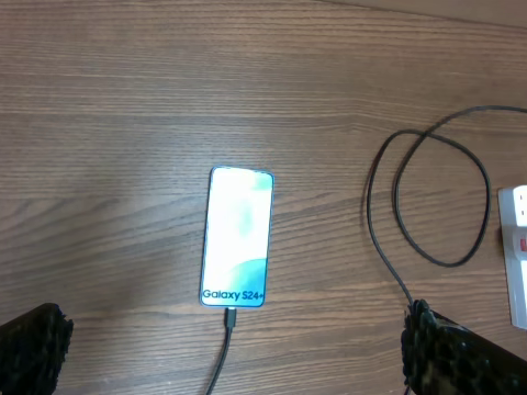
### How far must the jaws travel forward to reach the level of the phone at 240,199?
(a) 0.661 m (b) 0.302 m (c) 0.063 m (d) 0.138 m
b

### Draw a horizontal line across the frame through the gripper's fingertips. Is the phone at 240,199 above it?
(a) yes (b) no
a

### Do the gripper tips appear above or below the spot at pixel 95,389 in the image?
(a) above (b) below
a

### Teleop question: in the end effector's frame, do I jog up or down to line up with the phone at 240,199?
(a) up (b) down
b

